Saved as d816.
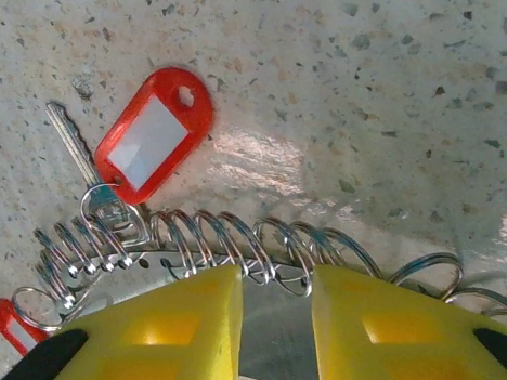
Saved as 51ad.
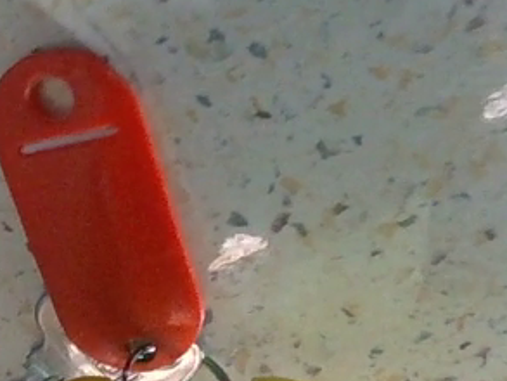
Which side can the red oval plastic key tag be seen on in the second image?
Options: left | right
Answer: left
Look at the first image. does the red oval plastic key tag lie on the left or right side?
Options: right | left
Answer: left
